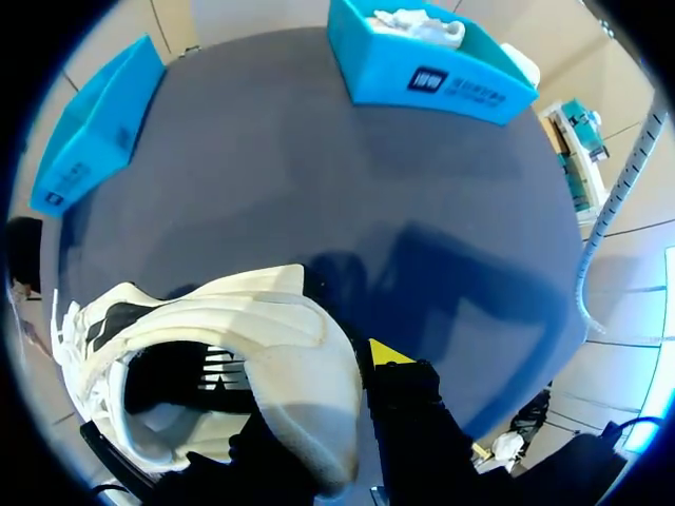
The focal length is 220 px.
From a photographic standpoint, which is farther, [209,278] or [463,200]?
[463,200]

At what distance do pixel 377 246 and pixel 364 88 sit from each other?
23.5 cm

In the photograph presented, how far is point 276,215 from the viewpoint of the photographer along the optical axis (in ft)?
0.830

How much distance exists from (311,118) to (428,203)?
0.211 meters

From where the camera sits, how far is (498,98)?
26.3 cm

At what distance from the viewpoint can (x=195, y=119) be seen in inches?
9.43

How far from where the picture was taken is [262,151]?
0.257 m

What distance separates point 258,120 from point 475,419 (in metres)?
0.609

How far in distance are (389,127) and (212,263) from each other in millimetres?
315

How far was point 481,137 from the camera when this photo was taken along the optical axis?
0.336 meters

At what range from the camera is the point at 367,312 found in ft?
0.861

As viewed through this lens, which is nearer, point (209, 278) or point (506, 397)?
point (209, 278)

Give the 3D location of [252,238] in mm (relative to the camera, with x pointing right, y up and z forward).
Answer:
(-119, 24, 245)

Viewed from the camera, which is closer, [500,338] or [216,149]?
[216,149]

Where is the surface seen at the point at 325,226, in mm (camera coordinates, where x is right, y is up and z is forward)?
(-32, 40, 263)

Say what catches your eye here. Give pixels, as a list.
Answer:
- blue shoebox (423,69)

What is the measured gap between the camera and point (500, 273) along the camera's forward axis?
0.309 m

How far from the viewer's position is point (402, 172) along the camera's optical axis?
0.290m
